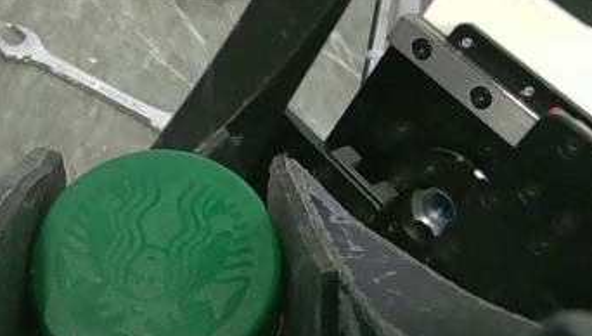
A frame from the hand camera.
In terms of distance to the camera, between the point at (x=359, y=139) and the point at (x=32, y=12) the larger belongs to the point at (x=32, y=12).
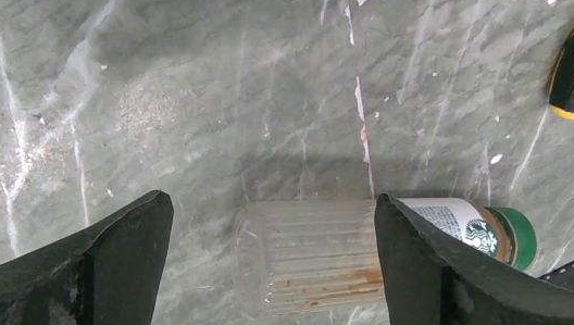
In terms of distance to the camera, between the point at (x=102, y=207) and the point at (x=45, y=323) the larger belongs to the point at (x=102, y=207).
